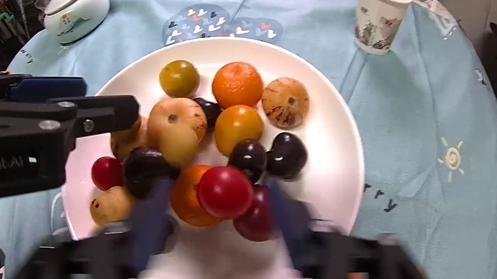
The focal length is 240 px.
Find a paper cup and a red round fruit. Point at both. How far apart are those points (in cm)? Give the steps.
Paper cup: pixel (383, 5), depth ≈ 18.3 cm
Red round fruit: pixel (224, 189), depth ≈ 11.8 cm
Gap across the image ≈ 23.6 cm
Depth gap = 18.3 − 11.8 = 6.5 cm
Total distance = √(gap across the image² + depth gap²) = √(23.6² + 6.5²) = 24.5 cm
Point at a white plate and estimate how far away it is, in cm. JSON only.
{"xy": [215, 275], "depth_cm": 14.4}
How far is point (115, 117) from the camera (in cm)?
11.0
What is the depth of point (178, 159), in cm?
16.6
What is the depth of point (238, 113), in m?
0.17
